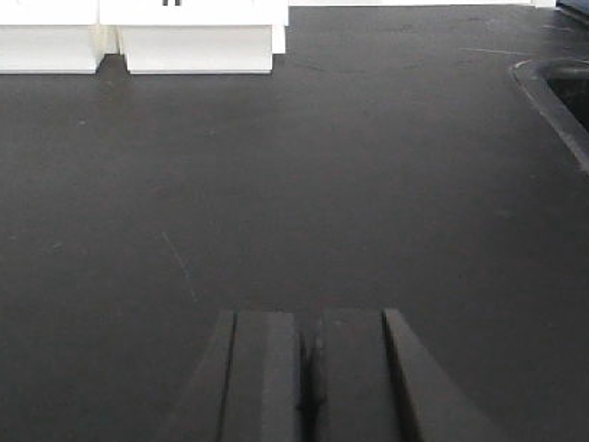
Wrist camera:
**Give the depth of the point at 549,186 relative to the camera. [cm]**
About 49.9 cm.

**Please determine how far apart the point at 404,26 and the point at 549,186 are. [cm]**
Around 34.9 cm, point to point.

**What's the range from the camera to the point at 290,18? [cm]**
Roughly 80.5 cm from the viewpoint.

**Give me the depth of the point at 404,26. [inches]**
The point at 404,26 sits about 30.9 in away.

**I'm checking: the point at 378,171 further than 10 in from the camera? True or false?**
True

